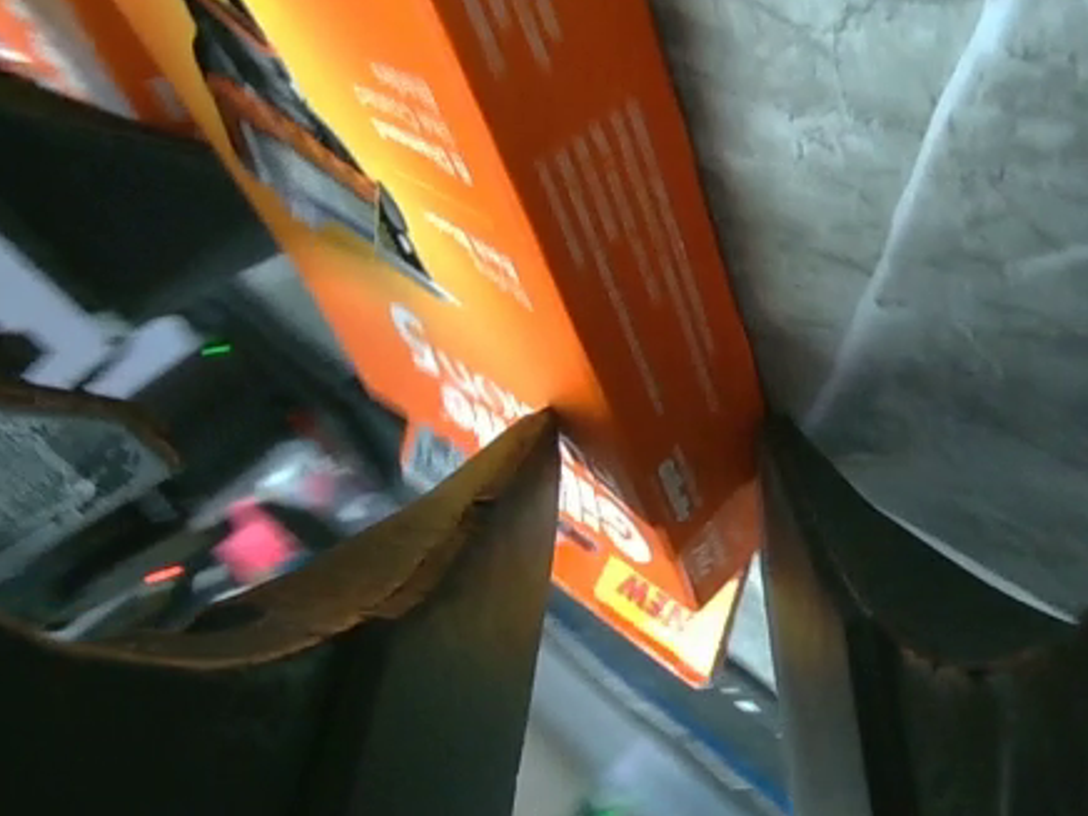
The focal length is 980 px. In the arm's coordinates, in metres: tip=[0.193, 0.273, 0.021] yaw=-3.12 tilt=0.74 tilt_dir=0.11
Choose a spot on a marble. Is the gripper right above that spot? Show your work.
Marble: at (1064, 23)
Where the gripper would land: (657, 438)
Gap right in the image ≈ 0.034 m
Gap up in the image ≈ 0.085 m
Image right, in the arm's axes = (cos(yaw), sin(yaw)) = (cos(-3.12), sin(-3.12)) = (-1.000, -0.022)
Image up, in the arm's axes = (-sin(yaw), cos(yaw)) = (0.022, -1.000)
Move = gap right × image right + gap up × image up = 0.034 × (-1.000, -0.022) + 0.085 × (0.022, -1.000) = (-0.032, -0.086) m
Target = tip + move = (0.193, 0.273) + (-0.032, -0.086) = (0.161, 0.187) m
Distance to move = √((-0.032)² + (-0.086)²) = 0.092 m
Lined up (within 0.02 m)? 0.092 ≥ 0.02, so no
